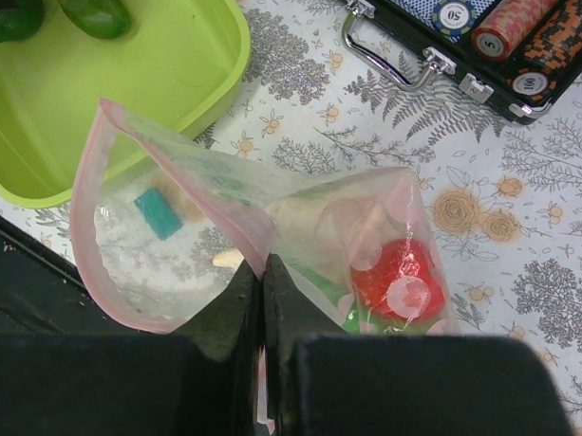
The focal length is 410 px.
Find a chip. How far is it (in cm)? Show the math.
Location: (455, 14)
Edge pixels: (435, 5), (473, 25)
Span in pixels = sqrt((473 - 435)^2 + (25 - 5)^2) = 43 px
True span: about 4.0 cm
Distance from the camera = focal length * true span / span in pixels = 410 * 4.0 / 43 = 38.1 cm
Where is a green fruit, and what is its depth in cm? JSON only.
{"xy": [10, 24], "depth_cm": 43.8}
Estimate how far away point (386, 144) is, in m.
0.405
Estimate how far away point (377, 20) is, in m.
0.404
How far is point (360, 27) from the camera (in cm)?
42.8
